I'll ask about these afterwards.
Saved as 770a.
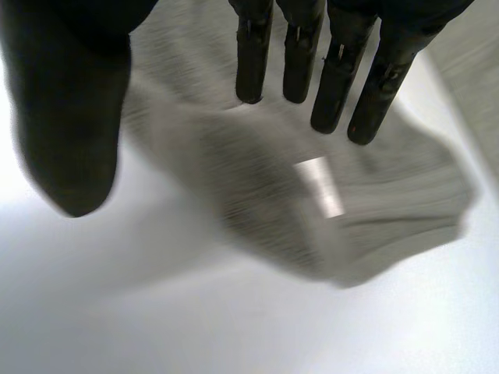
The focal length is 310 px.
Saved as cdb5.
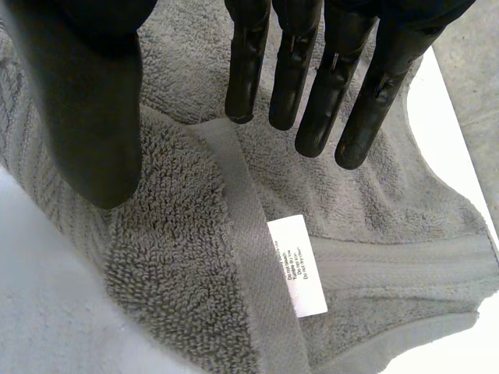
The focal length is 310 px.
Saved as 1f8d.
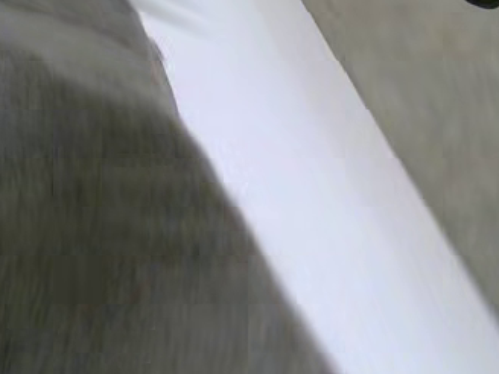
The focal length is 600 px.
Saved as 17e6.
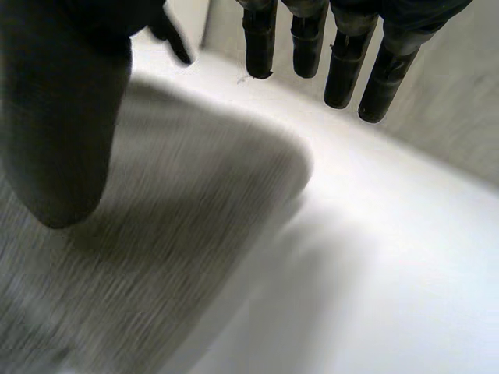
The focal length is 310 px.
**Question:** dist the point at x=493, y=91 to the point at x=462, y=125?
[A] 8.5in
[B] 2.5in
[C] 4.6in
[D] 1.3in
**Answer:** [B]

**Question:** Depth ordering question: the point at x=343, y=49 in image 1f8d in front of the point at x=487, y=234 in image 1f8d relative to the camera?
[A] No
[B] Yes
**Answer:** [A]

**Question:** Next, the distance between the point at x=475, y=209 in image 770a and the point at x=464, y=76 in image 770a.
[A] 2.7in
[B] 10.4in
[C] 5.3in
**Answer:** [B]

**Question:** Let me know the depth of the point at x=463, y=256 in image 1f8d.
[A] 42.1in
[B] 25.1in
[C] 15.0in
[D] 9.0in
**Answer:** [B]

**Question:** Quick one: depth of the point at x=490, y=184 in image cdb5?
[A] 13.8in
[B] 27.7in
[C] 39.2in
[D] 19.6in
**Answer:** [D]

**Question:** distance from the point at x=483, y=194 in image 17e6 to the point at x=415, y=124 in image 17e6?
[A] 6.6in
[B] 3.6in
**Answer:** [A]

